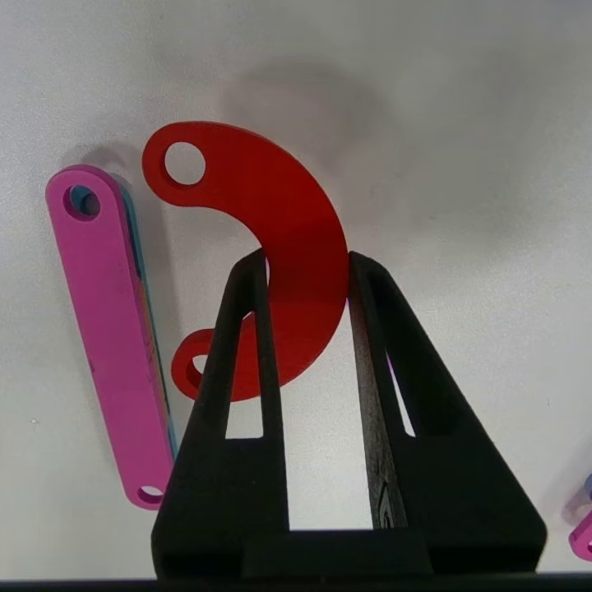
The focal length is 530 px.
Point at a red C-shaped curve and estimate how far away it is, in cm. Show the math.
Position in the image: (256, 186)
Edges: (192, 121), (332, 333)
Size in pixels = √((332 − 192)² + (333 − 121)²) = 254 px
Actual size ≈ 6.0 cm
Depth = focal length × actual size / size in pixels = 530 × 6.0 / 254 = 12.5 cm
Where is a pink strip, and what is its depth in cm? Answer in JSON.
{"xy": [95, 247], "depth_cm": 14.5}
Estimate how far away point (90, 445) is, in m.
0.199
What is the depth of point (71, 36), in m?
0.128
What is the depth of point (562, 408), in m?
0.170
